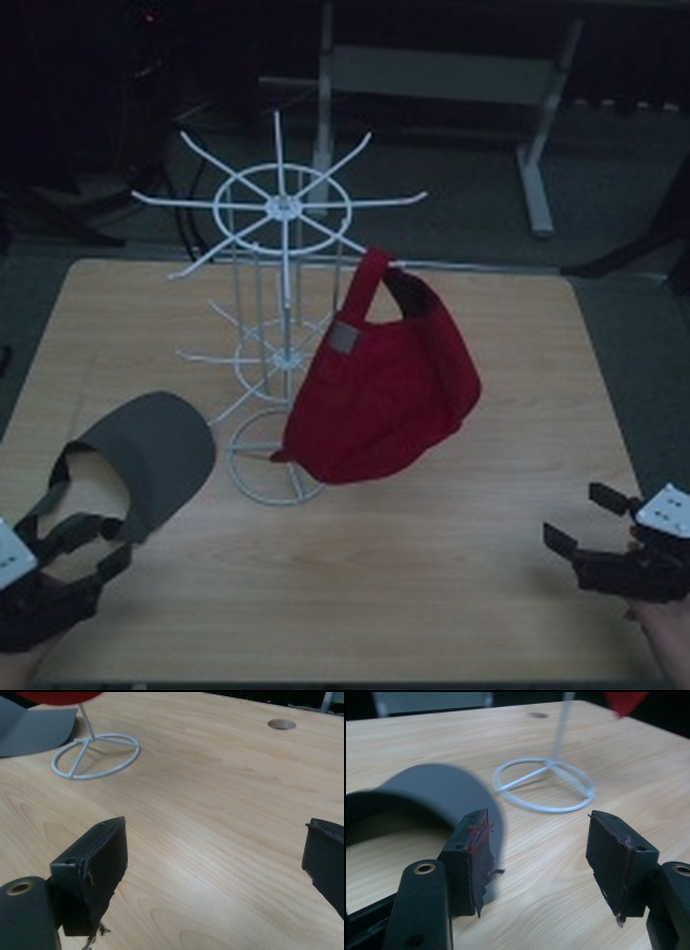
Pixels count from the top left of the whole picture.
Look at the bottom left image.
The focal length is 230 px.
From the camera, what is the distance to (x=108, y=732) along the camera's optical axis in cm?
45.1

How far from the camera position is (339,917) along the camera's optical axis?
16.5 cm

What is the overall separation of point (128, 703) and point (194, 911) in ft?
1.735

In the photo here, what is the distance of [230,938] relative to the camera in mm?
166

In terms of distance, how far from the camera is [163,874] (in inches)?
8.37

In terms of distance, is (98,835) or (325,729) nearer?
(98,835)

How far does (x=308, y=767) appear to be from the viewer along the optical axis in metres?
0.304

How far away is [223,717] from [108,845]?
0.443 meters

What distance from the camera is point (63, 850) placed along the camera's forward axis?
24.8 centimetres

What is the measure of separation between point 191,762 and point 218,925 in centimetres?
23.7

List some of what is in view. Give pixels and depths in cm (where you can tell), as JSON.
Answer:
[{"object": "base ring", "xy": [95, 755]}, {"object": "red cap", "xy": [52, 695]}, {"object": "grey cap", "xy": [17, 727], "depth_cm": 42.3}]

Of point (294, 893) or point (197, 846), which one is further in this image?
point (197, 846)

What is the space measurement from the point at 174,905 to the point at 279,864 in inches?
3.94

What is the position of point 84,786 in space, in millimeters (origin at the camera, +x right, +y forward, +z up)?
(-118, 328, 48)

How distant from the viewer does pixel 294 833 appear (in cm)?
22.7

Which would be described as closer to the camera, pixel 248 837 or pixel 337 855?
pixel 337 855

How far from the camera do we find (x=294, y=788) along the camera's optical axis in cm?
27.6

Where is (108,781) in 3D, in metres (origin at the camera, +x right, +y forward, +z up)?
(-0.087, 0.329, 0.054)
